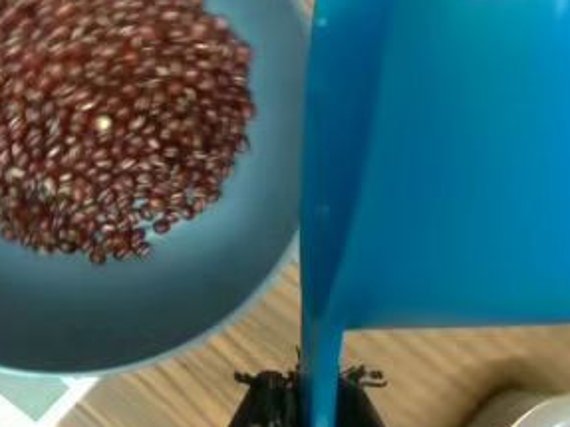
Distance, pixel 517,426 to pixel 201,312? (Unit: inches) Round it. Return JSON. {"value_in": 6}
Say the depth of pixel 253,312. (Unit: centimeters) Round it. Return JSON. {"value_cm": 32}
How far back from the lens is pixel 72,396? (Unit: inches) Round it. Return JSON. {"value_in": 12}
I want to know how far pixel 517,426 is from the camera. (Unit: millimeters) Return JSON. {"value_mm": 278}
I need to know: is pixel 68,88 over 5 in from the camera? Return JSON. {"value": true}
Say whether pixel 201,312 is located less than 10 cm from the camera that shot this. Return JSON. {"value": false}
